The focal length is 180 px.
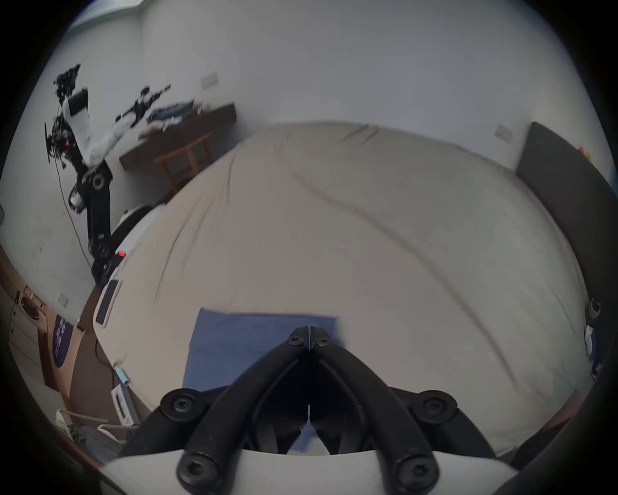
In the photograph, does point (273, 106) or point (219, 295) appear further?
point (273, 106)

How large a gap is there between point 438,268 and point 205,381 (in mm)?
464

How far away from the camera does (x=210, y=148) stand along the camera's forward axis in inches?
49.01

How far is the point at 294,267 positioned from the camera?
0.341 meters

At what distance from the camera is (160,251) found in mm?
393

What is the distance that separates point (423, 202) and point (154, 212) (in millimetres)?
1314

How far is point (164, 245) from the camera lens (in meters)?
0.407

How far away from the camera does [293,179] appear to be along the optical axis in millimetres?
551

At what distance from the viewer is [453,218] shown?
1.326 ft

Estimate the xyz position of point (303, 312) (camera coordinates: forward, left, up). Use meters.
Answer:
(0.283, 0.010, -0.104)

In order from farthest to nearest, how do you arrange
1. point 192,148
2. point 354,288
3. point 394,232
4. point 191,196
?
point 192,148
point 191,196
point 394,232
point 354,288

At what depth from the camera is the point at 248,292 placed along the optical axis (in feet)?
1.017

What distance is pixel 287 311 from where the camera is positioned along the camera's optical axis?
286mm

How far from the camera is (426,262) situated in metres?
0.324

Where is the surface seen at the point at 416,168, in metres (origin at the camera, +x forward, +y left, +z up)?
(0.591, -0.417, 0.311)

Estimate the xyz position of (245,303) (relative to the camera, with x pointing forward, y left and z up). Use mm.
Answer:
(297, 111, -95)

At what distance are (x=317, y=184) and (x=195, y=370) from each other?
1.752 ft

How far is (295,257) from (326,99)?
112.4cm

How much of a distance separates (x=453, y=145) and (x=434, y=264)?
3.833ft

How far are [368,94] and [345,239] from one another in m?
1.067

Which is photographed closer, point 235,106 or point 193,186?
point 193,186

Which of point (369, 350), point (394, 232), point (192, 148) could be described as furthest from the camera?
point (192, 148)

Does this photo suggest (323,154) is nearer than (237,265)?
No
